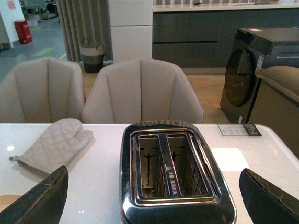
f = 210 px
How far must the arm move sideways so the gripper is aligned with the toaster seen at (175, 178)? Roughly is fine. -> right: 5 cm
How much does the wrist need to advance for the fingertips to be even with the toaster seen at (175, 178)? Roughly is fine. -> roughly 15 cm
Hand frame: the toaster seen at (175, 178)'s up/down offset from the tool axis? Roughly is fine. -> down: 15 cm
